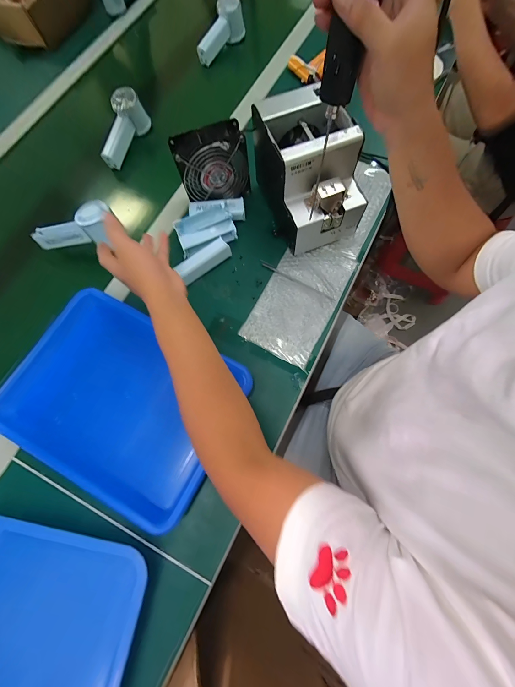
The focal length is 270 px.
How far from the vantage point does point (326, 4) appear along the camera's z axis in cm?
22.8

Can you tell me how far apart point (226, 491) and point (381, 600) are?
163 millimetres

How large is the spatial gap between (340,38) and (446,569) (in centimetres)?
40.1

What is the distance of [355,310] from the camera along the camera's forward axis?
1.186 metres

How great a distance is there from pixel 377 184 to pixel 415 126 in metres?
0.294

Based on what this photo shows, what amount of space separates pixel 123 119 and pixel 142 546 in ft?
2.505

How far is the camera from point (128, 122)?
0.573 m

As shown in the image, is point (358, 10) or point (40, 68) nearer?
point (358, 10)

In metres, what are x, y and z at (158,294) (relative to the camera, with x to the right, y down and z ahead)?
(-0.115, -0.057, 0.326)

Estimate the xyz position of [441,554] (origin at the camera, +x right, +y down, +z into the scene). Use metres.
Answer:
(0.107, 0.122, 0.149)

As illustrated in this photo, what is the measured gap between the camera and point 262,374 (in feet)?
1.433

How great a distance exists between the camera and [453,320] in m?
0.325

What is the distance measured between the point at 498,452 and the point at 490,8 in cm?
106.5

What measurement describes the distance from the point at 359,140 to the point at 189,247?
310mm

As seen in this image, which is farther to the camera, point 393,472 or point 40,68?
point 40,68

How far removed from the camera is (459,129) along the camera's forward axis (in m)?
0.779

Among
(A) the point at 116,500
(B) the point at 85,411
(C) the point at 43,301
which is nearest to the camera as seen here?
(A) the point at 116,500

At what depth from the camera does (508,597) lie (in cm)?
12.4

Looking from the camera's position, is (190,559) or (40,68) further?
(40,68)

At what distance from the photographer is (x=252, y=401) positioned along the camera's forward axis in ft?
1.395

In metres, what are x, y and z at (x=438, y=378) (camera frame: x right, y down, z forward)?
(0.196, 0.039, 0.280)

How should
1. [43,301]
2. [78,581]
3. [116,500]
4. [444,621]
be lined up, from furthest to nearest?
1. [43,301]
2. [78,581]
3. [116,500]
4. [444,621]

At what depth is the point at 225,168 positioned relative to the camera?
47.0 centimetres
